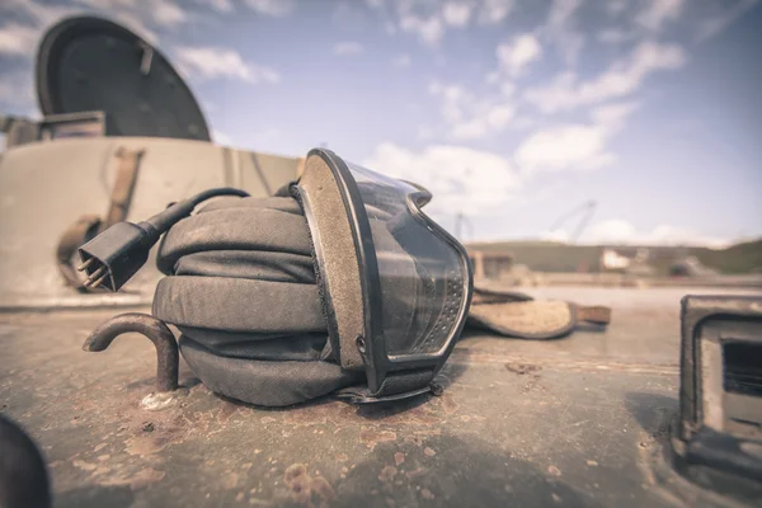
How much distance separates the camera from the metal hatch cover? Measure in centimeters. 102.9
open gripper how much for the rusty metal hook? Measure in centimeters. 7.2
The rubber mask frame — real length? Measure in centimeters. 19.1
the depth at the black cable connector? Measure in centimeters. 30.2
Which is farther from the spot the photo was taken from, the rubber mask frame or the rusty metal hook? rusty metal hook
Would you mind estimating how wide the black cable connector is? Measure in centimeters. 3.7
